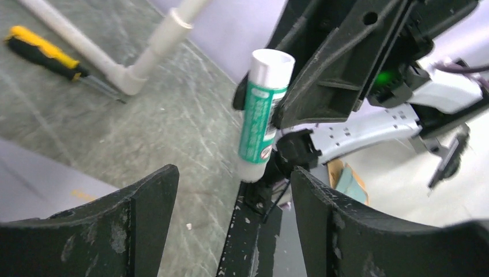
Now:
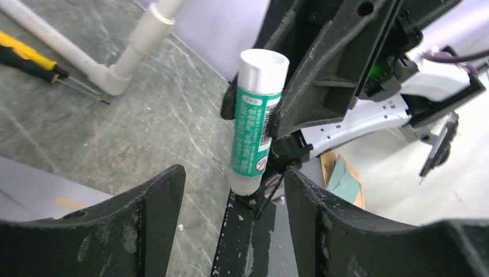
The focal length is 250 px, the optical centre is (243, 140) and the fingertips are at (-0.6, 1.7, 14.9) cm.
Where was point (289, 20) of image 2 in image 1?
[300, 25]
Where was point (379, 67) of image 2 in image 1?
[389, 73]
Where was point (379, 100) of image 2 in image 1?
[389, 107]
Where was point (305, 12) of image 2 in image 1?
[317, 20]
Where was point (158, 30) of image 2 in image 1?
[177, 34]
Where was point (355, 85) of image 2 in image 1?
[359, 88]
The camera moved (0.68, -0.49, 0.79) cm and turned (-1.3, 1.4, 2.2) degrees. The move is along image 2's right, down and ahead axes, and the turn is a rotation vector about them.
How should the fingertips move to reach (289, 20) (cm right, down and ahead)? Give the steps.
Same point in image 1: (300, 25)
Lens distortion: small
Without the rotation = (300, 25) rotated by (1.3, -1.4, -2.2) degrees = (290, 17)
Shift in y = 17 − 20 = -3 px, too small to triangulate
Depth ≈ 13.4 cm
Right of the camera = (x − centre x) × depth / focal length = (289 − 243) × 13.4 / 250 = 2.5 cm
Down from the camera = (y − centre y) × depth / focal length = (20 − 140) × 13.4 / 250 = -6.4 cm
From the fingertips = (right, down, depth) − fingertips = (2.5, -6.4, 13.4) − (-0.6, 1.7, 14.9) = (3.1, -8.1, -1.5) cm
Between the fingers? no
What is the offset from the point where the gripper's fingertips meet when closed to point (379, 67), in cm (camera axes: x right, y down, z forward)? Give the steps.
Same point in image 1: (389, 73)
Lens distortion: small
Without the rotation = (389, 73) rotated by (1.3, -1.4, -2.2) degrees = (379, 62)
Shift in y = 62 − 67 = -5 px, too small to triangulate
Depth ≈ 24.9 cm
Right of the camera = (x − centre x) × depth / focal length = (379 − 243) × 24.9 / 250 = 13.5 cm
Down from the camera = (y − centre y) × depth / focal length = (67 − 140) × 24.9 / 250 = -7.3 cm
From the fingertips = (right, down, depth) − fingertips = (13.5, -7.3, 24.9) − (-0.6, 1.7, 14.9) = (14.1, -9.0, 10.0) cm
Between the fingers? no
